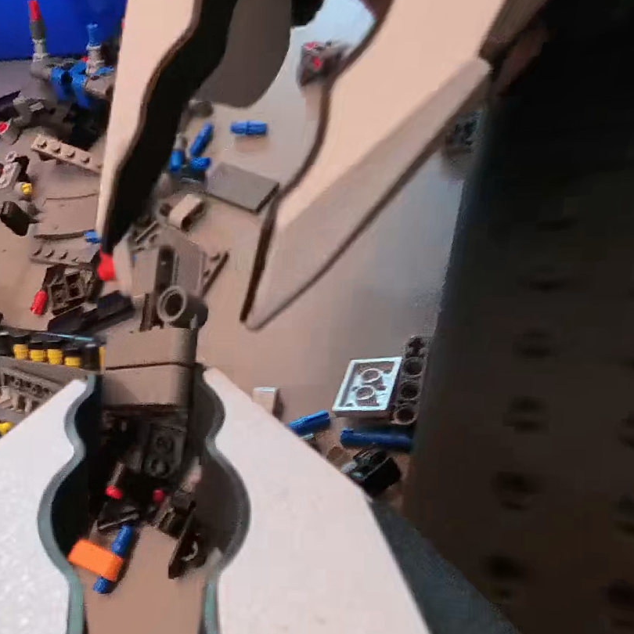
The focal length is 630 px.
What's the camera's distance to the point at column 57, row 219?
0.290 metres
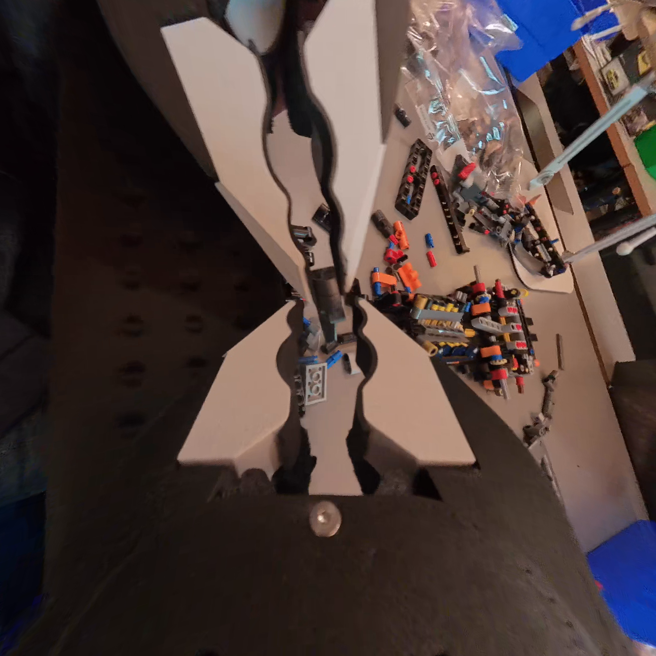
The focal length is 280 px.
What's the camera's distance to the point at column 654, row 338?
0.959 metres
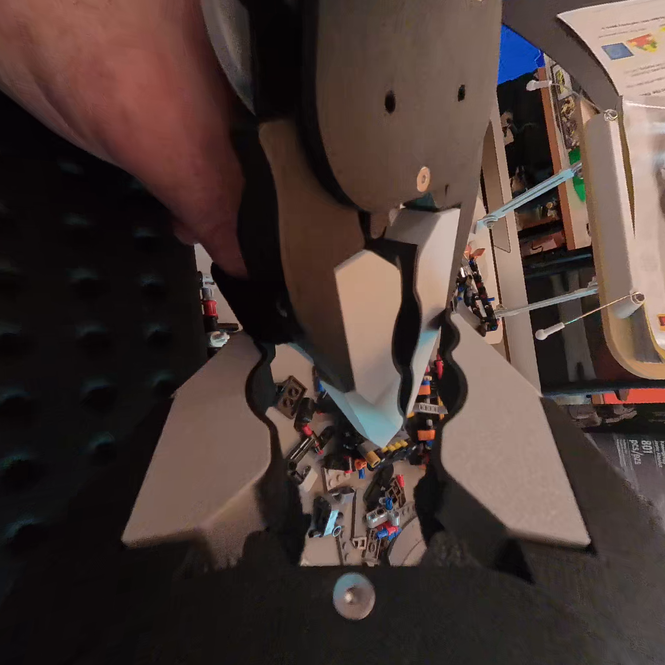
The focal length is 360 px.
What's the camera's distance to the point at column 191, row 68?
0.079 metres
